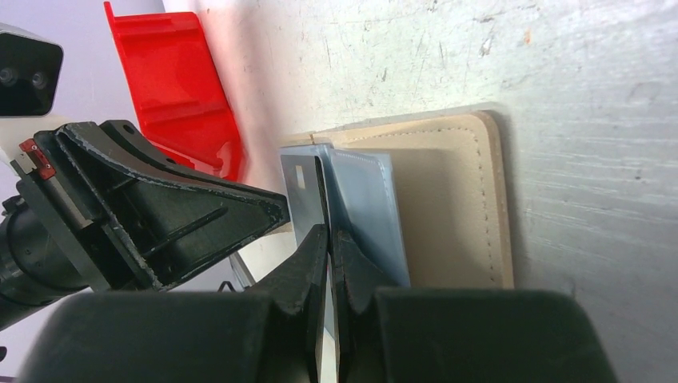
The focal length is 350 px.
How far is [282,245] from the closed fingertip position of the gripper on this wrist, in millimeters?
163

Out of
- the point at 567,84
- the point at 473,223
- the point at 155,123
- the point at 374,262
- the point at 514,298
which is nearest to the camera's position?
the point at 514,298

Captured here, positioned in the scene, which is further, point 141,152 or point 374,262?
point 141,152

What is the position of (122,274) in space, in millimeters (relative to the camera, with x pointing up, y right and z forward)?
(-45, -115, 186)

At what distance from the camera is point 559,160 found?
0.063 meters

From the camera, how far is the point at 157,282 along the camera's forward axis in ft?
0.616

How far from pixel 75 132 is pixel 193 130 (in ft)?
0.448

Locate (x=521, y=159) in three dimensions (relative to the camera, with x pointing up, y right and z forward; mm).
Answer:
(6, 37, 69)

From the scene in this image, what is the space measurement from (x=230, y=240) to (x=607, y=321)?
0.177 meters

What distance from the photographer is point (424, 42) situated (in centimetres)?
8.5

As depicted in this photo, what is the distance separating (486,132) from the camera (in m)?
0.071

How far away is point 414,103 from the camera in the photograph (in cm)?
9.4

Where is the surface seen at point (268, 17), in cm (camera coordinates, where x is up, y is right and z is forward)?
(8.8, -3.5, 17.5)

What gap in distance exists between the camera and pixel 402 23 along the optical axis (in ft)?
0.295

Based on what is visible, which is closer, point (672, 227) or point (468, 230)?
point (672, 227)

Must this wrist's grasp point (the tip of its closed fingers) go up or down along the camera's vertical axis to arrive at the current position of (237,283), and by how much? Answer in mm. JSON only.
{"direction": "down", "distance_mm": 194}

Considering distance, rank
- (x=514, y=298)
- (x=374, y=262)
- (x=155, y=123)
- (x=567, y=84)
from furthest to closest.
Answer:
1. (x=155, y=123)
2. (x=374, y=262)
3. (x=567, y=84)
4. (x=514, y=298)

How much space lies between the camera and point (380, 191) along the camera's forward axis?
10.5 cm

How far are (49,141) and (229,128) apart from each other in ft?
0.535

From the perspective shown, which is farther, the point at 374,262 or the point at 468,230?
the point at 374,262

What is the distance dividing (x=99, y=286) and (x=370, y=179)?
0.518 ft

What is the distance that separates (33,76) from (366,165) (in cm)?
19.7

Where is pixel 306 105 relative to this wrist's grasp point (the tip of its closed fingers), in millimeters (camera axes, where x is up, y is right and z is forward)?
(58, -11, 13)

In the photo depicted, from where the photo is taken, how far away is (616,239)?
5.8 centimetres

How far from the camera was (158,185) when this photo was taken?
0.185m

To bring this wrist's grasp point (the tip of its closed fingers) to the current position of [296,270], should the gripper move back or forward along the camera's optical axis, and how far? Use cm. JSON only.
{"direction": "back", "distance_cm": 5.7}

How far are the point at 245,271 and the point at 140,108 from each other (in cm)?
42.1
